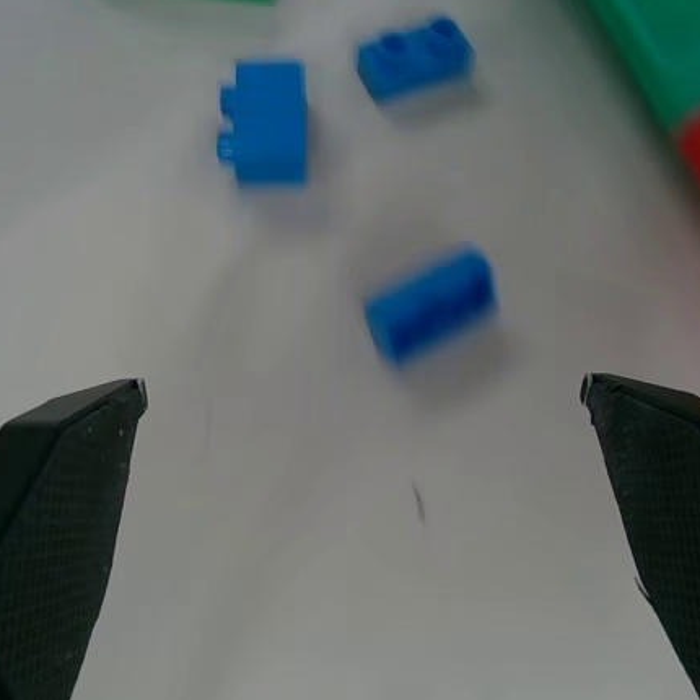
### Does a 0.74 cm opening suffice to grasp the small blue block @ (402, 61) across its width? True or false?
False

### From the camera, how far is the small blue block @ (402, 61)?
0.184 m

